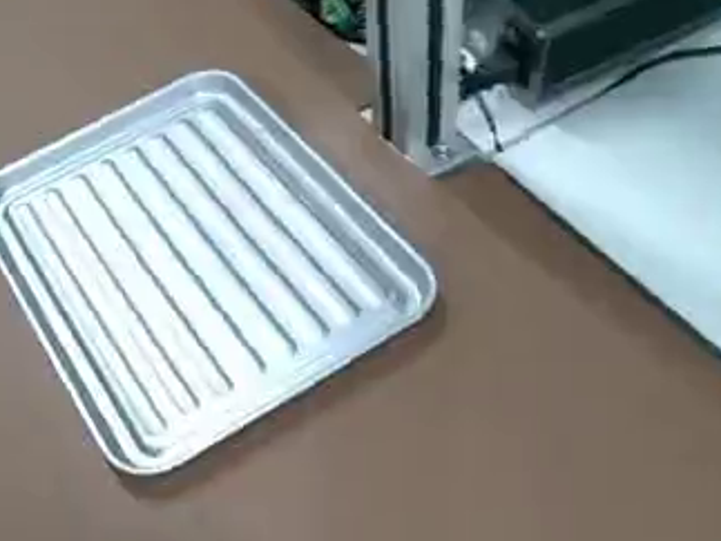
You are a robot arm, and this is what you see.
Prompt: What's the depth to point (280, 173)?
Response: 54.2 cm.

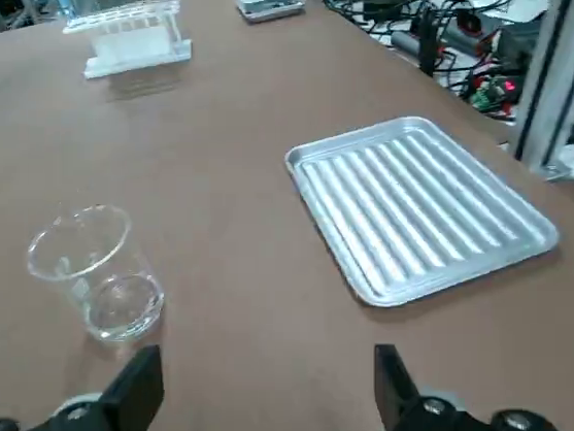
Prompt: What's the depth to point (408, 161)?
Response: 47.7 cm.

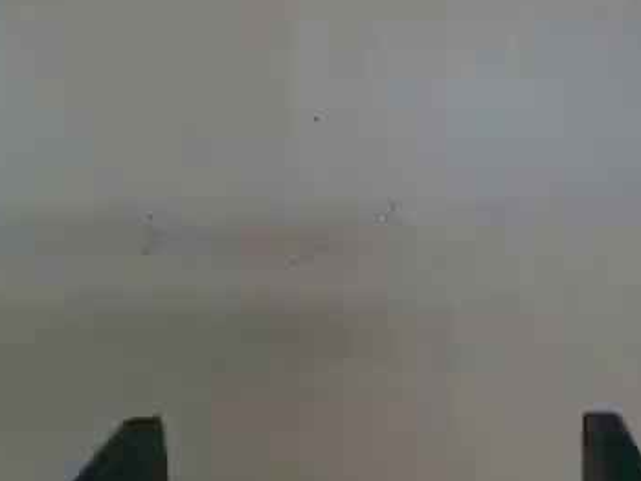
Prompt: What's the depth to point (291, 402)?
Response: 60.9 cm.

